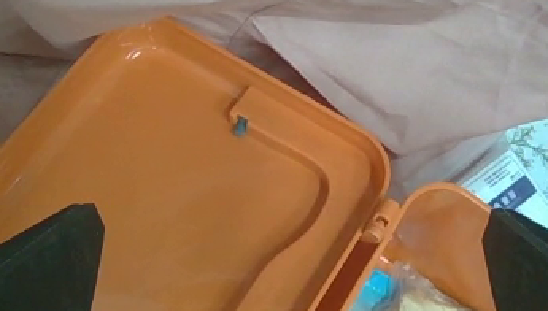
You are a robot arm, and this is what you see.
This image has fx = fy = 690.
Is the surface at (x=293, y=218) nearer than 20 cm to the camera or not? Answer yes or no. no
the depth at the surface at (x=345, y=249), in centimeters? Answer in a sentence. The depth is 30.3 cm.
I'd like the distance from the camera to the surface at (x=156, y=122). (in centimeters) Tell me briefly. About 33.8 cm from the camera.
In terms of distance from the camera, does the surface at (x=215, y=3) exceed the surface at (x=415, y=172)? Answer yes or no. no
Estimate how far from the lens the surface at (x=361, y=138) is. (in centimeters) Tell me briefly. Close to 31.8 cm.
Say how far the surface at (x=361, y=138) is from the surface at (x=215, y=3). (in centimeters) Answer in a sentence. It's about 9.3 cm.
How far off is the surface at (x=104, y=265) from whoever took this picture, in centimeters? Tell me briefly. 31.4 cm or so.
